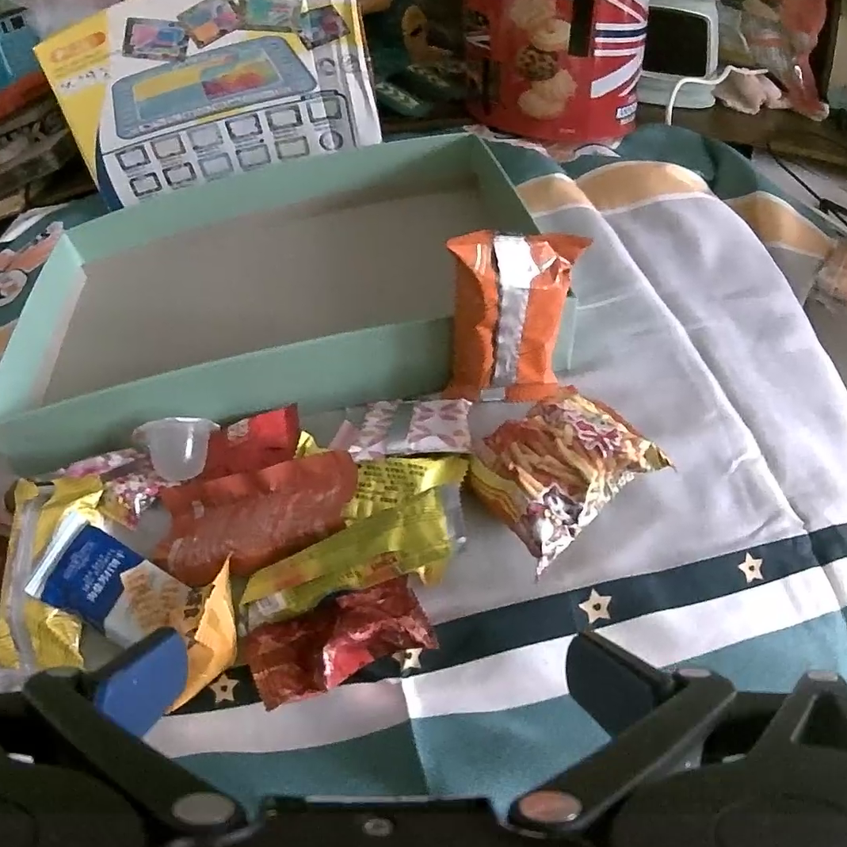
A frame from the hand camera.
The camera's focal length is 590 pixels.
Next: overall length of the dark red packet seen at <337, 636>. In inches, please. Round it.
It comes to about 3 inches.
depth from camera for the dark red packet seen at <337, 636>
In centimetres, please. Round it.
Roughly 24 centimetres.
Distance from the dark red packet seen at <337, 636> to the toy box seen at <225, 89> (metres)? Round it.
Estimated: 0.51 metres.
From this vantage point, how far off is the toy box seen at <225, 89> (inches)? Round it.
Its depth is about 18 inches.
